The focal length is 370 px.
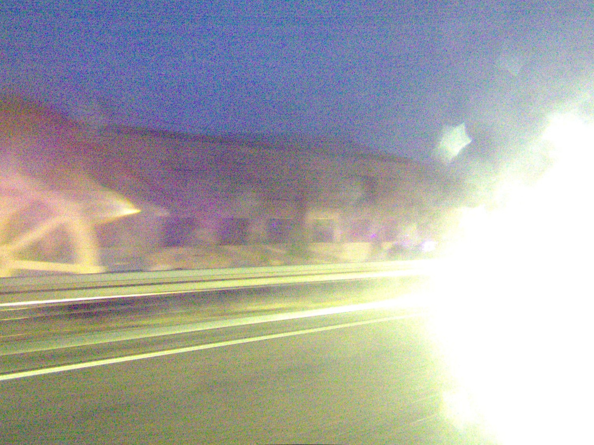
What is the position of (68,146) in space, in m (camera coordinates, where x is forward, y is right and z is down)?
(29.66, -18.23, -5.87)

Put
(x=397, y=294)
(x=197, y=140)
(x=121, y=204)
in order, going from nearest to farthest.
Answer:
(x=397, y=294)
(x=121, y=204)
(x=197, y=140)

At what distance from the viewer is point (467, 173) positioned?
62.9 m

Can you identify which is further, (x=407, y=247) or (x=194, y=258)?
(x=407, y=247)

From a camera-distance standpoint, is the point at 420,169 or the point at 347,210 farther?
the point at 420,169

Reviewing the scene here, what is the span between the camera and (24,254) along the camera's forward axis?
28657 millimetres

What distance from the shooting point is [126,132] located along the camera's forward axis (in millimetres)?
31394

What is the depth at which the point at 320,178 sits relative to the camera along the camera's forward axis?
131 ft

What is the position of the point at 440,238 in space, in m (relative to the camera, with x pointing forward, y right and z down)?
(43.84, 17.37, 1.87)

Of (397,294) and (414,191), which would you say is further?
(414,191)

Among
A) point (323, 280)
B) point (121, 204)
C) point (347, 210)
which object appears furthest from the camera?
point (347, 210)

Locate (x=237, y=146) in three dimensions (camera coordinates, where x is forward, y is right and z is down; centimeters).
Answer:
(3582, -580, -712)

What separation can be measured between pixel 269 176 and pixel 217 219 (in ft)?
22.0

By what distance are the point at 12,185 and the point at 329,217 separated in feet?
92.3

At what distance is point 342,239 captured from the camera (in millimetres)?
41543

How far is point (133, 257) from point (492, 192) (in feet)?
169

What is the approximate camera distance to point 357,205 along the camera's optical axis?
42.2m

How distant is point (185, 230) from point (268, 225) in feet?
27.1

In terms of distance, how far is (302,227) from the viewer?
3923cm

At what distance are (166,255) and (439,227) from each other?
34199 mm

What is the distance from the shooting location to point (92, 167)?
30.5m

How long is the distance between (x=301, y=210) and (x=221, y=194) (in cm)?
870

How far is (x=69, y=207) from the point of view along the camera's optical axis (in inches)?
1175
